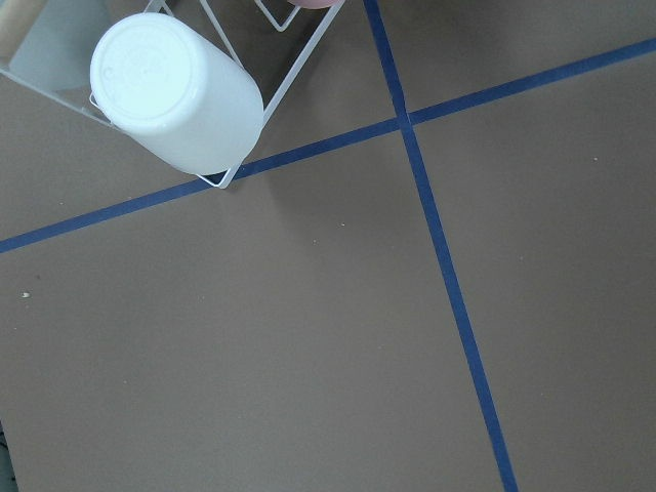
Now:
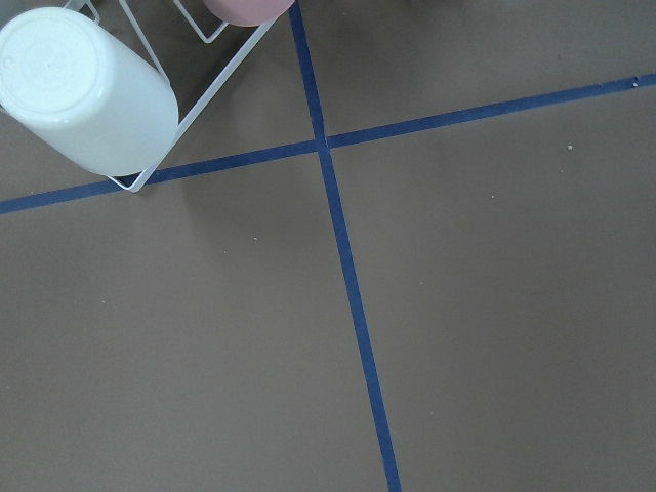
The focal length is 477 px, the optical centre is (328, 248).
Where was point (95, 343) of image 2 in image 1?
[199, 337]
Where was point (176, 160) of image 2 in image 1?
[260, 153]
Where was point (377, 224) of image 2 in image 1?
[469, 200]
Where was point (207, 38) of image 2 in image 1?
[280, 26]
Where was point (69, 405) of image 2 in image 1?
[180, 396]
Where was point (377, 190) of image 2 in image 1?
[467, 163]
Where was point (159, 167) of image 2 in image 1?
[244, 162]
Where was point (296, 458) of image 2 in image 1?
[401, 443]
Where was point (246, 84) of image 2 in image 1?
[322, 68]
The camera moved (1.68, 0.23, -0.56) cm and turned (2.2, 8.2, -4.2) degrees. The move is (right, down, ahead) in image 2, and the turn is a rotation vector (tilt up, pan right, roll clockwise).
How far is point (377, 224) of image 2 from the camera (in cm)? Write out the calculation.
Same point in image 1: (469, 200)
Lens distortion: small
Without the rotation = (469, 200) rotated by (-2.2, -8.2, 4.2) degrees = (399, 227)
Shift in x = 399 - 377 = 22 px
Pixels from centre = 399 - 328 = 71 px
Depth = (focal length * move right - pixels from centre * move ahead) / shift = (477 * 1.68 - 71 * (-0.56)) / 22 = (801.36 - (-39.76)) / 22 = 841.12 / 22 = 38.2 cm
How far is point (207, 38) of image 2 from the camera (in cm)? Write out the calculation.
Same point in image 1: (280, 26)
Lens distortion: small
Without the rotation = (280, 26) rotated by (-2.2, -8.2, 4.2) degrees = (227, 38)
Shift in x = 227 - 207 = 20 px
Pixels from centre = 227 - 328 = -101 px
Depth = (focal length * move right - pixels from centre * move ahead) / shift = (477 * 1.68 - (-101) * (-0.56)) / 20 = (801.36 - 56.56) / 20 = 744.8 / 20 = 37.2 cm
